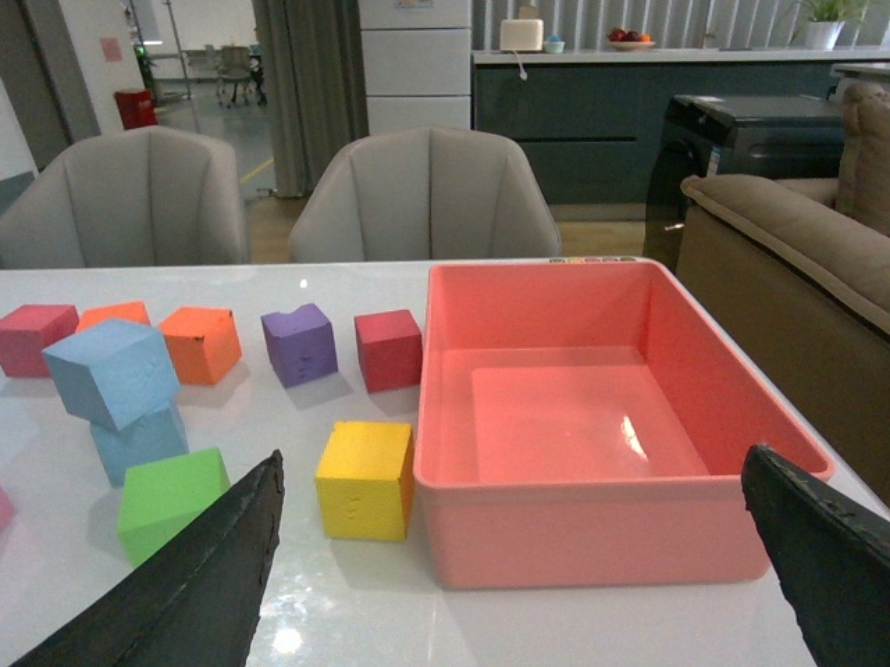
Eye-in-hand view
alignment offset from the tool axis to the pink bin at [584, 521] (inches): 3.0 right and 7.6 down
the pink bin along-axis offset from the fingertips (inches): 6.2
